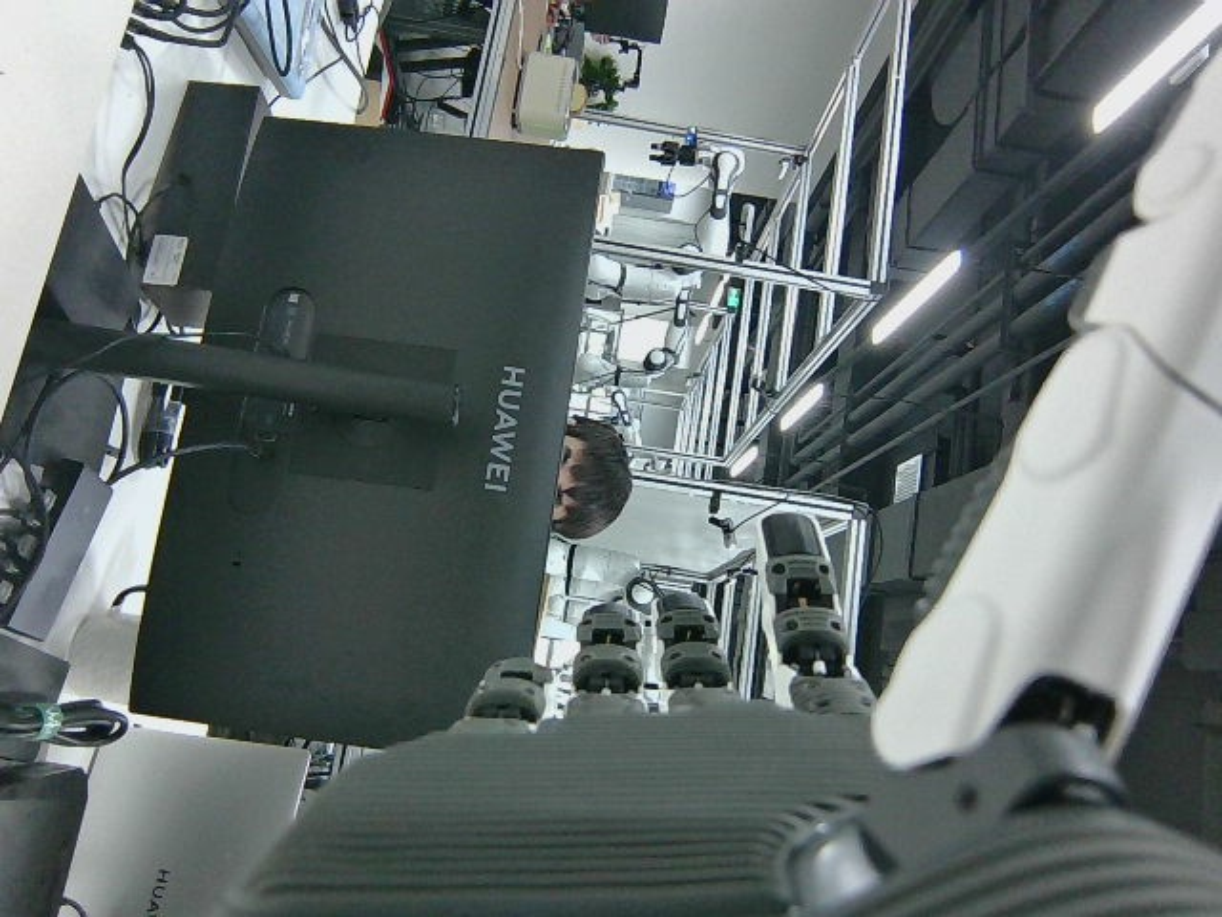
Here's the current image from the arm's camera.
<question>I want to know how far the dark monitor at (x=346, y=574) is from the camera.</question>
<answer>around 708 mm</answer>
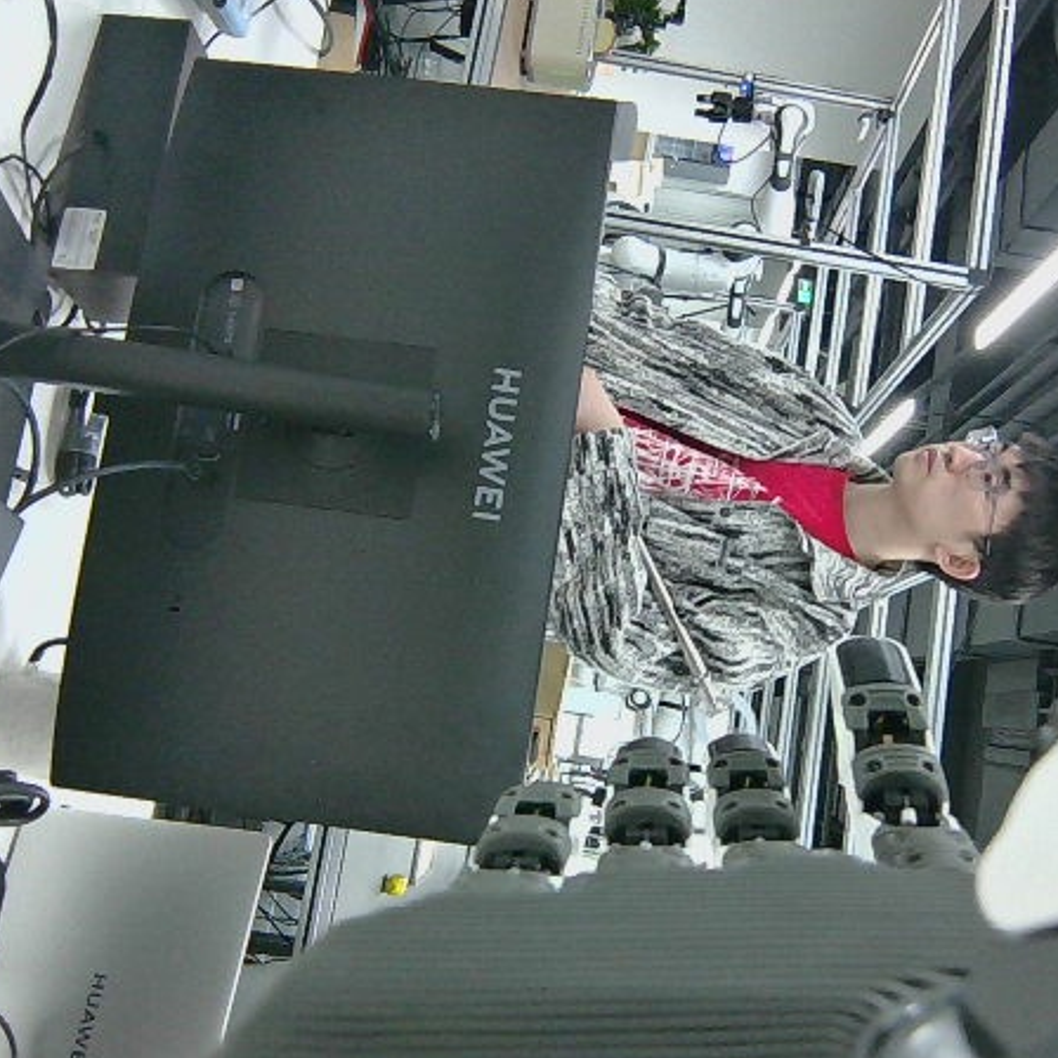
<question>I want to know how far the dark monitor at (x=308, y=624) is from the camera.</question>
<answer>around 727 mm</answer>
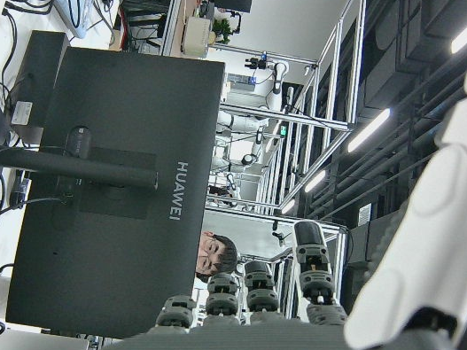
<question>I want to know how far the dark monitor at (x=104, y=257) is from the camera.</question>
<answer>around 711 mm</answer>
